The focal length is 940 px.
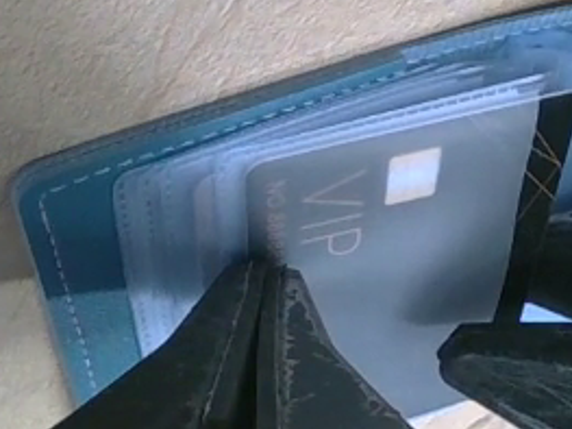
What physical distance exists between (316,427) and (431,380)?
0.363ft

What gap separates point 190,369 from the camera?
3.90 inches

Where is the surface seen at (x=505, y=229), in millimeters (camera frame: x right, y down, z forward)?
(38, 2, 163)

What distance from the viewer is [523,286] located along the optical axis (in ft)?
0.578

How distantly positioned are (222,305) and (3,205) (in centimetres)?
3.2

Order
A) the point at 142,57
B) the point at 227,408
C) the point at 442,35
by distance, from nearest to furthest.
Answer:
1. the point at 227,408
2. the point at 142,57
3. the point at 442,35

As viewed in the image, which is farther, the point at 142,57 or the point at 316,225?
the point at 316,225

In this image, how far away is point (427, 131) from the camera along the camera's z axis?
13.9 centimetres

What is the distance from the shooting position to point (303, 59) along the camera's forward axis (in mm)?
129

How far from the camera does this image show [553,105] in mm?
143

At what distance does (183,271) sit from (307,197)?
0.074ft

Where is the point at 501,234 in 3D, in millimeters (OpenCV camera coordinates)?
(38, 3, 163)

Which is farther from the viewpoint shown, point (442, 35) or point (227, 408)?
point (442, 35)

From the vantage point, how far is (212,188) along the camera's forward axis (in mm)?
134

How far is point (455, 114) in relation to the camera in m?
0.137

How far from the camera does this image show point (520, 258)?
6.69 inches

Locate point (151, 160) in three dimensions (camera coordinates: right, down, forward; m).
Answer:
(-0.018, -0.008, 0.127)

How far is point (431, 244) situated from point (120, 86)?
0.065 metres

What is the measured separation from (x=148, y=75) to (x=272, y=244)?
3.9cm

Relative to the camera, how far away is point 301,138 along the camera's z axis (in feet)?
0.434

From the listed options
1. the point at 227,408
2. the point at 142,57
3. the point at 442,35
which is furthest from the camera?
the point at 442,35

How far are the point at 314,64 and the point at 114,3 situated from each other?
34mm

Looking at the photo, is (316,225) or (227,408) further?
(316,225)
